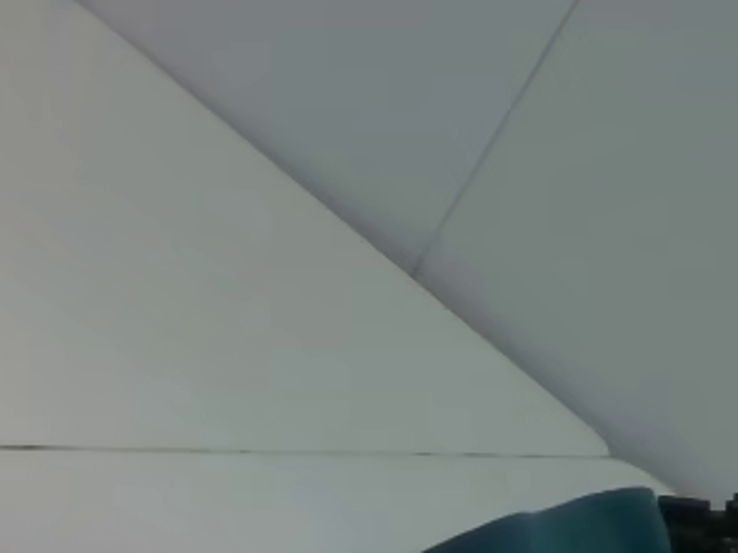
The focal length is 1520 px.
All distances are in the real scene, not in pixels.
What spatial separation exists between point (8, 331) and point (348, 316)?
28.4cm

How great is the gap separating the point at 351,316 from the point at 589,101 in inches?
8.48

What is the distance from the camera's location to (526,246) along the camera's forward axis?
0.95 m

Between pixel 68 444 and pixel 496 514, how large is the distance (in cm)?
23.1

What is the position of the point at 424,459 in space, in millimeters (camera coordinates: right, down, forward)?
(25, 84, 697)

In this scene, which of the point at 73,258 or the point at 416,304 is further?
the point at 416,304

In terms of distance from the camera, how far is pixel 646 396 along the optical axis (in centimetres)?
89.9

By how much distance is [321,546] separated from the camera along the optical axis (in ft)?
1.83

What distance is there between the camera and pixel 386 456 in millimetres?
675

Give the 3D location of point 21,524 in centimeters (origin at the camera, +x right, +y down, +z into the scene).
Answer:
(-10.4, 7.5, 46.0)

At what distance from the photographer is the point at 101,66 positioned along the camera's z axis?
1041 millimetres

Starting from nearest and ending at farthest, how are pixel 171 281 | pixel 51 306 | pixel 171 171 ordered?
pixel 51 306 < pixel 171 281 < pixel 171 171

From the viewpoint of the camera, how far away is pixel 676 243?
894 millimetres

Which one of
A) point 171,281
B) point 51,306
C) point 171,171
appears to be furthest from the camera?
point 171,171

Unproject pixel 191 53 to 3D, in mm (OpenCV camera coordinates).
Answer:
(-128, -161, 1109)

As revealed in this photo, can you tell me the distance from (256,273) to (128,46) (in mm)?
382

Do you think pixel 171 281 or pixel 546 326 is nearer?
pixel 171 281

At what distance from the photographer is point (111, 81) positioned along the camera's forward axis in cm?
101.2

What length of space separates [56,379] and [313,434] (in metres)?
0.13

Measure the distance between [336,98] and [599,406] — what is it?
285 millimetres

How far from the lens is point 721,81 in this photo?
88.4 cm

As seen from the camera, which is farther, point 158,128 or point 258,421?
point 158,128

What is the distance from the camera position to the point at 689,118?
0.89 meters
